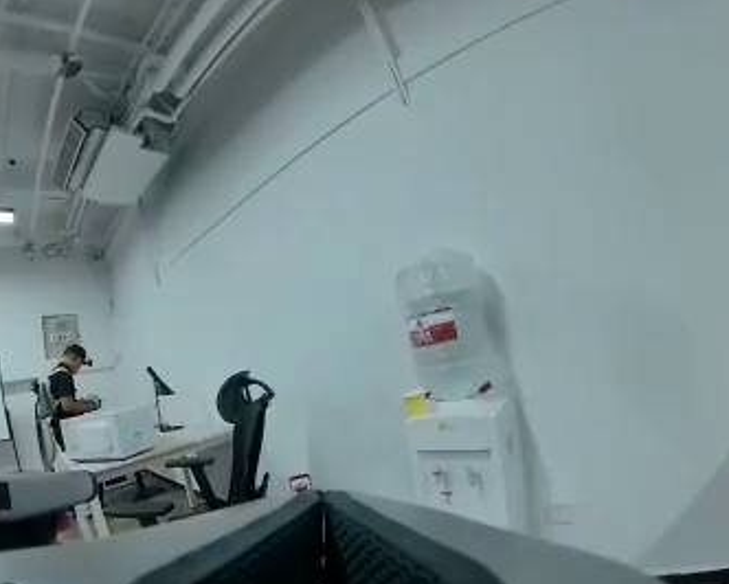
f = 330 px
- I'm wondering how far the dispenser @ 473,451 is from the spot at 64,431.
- approx 1.94 m
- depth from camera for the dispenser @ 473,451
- Estimated at 0.88 m.
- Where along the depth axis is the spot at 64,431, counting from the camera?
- The spot at 64,431 sits about 1.24 m away.
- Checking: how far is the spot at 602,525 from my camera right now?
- It's about 0.85 m away.
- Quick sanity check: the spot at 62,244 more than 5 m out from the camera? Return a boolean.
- false
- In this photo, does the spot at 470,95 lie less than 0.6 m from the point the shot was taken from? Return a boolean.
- false
